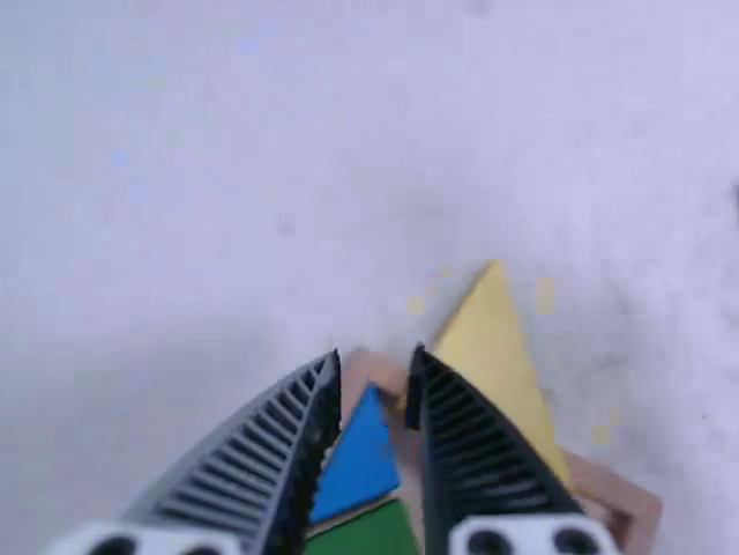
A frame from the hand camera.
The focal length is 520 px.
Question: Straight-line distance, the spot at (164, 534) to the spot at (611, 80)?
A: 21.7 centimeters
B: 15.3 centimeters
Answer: A

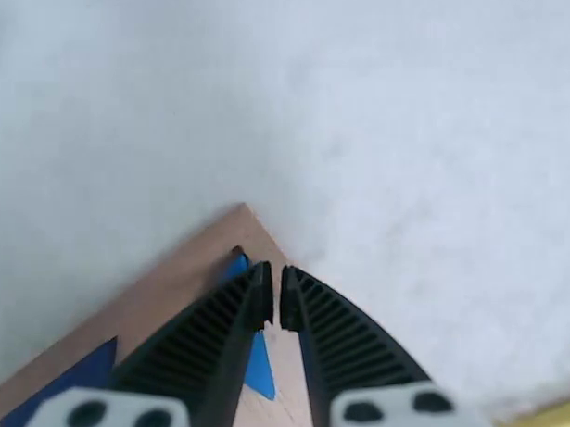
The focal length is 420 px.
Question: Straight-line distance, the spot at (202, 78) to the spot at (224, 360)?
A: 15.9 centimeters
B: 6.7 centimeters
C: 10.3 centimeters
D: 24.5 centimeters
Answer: C

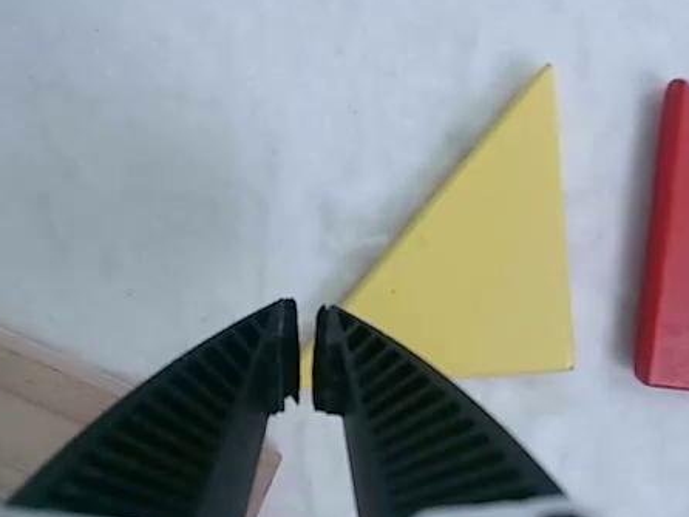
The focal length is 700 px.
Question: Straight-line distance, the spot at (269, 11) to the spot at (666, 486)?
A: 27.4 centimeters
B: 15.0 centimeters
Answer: B

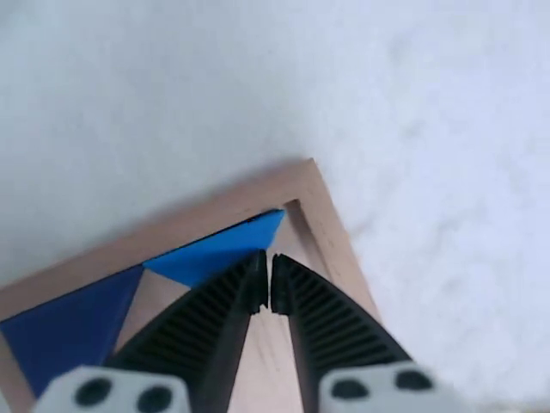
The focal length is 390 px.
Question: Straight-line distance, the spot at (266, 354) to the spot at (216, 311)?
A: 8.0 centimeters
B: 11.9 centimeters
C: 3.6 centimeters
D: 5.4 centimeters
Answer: D

